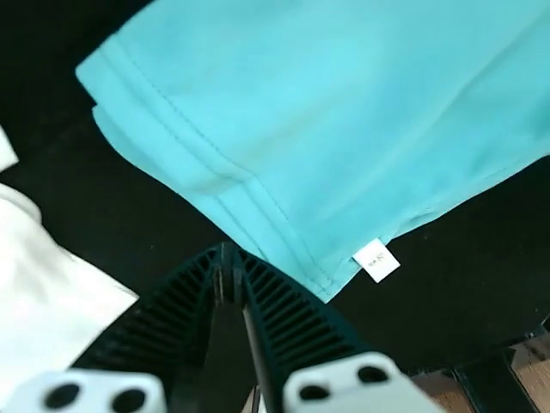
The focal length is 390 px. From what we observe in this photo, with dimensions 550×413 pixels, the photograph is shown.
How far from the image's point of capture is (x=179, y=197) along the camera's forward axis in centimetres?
19.1

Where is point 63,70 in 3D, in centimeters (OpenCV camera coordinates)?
(-7.8, -5.0, 15.1)

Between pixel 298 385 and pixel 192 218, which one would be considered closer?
pixel 298 385

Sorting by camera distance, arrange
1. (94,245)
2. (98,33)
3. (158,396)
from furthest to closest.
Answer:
(94,245) → (98,33) → (158,396)

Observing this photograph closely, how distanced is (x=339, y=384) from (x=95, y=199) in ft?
0.503

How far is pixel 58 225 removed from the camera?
0.627ft

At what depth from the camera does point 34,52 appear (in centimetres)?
14.7

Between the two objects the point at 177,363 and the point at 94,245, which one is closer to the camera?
the point at 177,363

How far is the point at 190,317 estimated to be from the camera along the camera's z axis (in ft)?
0.314

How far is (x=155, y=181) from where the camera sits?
7.34 inches

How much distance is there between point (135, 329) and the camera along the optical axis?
9.0cm

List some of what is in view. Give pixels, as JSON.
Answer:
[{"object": "hem", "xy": [259, 202]}]

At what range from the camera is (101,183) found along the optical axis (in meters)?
0.185

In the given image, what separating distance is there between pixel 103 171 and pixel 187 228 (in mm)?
48

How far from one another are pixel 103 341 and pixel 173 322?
0.051 feet

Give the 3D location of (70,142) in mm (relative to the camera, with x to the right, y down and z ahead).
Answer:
(-85, -26, 171)

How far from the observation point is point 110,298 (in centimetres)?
20.6

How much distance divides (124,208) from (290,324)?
0.419ft
